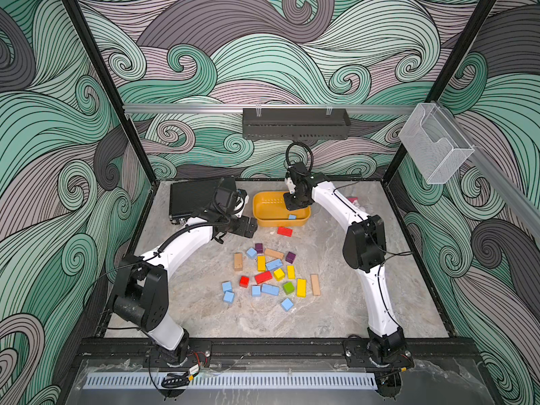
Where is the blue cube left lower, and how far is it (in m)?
(228, 297), 0.840 m
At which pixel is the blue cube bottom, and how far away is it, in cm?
(287, 305), 82.4 cm
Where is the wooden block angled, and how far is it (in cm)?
(268, 251), 97.6 cm
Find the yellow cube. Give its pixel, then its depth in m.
(279, 275), 0.896 m
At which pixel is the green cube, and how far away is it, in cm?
(288, 288), 87.1 cm
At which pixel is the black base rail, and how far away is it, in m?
(427, 353), 0.763 m
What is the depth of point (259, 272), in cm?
92.4
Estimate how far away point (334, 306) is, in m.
0.84
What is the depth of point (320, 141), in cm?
112.4
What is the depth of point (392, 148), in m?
1.15
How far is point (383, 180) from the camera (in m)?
1.27
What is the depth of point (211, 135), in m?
1.09
